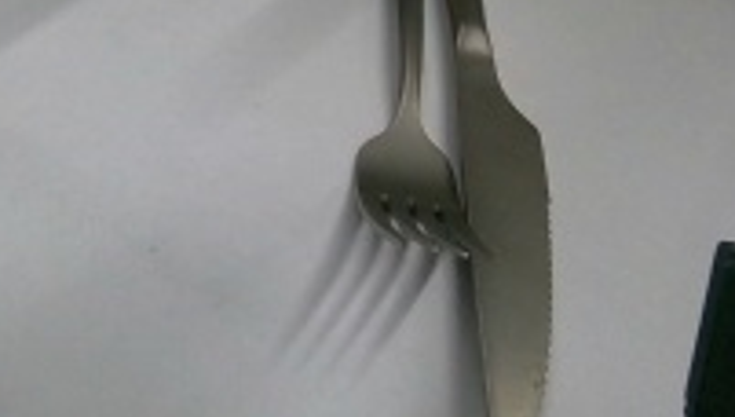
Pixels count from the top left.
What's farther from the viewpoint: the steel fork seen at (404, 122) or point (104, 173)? the steel fork seen at (404, 122)
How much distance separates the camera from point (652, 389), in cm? 17 centimetres
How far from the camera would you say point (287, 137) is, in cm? 19 centimetres
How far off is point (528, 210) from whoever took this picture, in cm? 18 centimetres
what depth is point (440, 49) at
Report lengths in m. 0.22 metres
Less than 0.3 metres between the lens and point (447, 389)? yes
